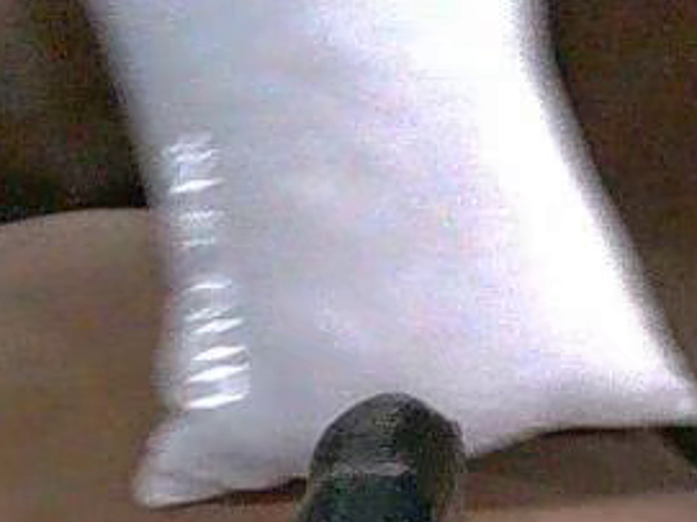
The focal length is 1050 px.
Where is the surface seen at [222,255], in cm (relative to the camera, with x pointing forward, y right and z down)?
(51.0, -5.8, -0.1)

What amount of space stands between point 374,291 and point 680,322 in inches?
6.14

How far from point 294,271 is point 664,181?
0.648ft

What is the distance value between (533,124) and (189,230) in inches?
6.93

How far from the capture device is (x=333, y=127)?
50.2 centimetres

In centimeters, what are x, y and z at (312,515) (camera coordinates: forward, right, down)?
(7.5, -0.3, 1.8)

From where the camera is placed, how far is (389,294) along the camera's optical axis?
1.536 ft

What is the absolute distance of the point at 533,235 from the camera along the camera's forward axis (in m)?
0.479

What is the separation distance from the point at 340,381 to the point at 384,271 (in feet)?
0.174

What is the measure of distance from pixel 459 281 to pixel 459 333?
23mm

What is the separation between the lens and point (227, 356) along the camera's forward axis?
48.8 centimetres

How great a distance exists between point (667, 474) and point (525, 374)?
4.71 inches

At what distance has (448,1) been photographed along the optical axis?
20.88 inches

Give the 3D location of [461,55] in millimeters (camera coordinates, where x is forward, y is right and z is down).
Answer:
(517, 56, -99)

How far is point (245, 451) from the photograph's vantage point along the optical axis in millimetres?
480

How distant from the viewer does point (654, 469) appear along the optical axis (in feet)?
1.712

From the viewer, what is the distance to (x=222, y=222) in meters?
0.516

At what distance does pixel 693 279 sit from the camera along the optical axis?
0.501 metres
